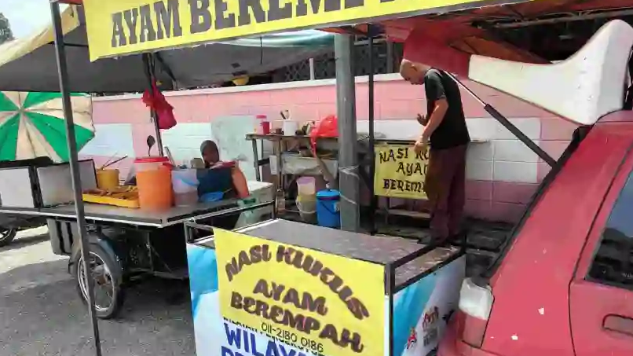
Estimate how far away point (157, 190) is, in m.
4.14
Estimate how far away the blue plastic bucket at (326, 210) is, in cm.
527.7
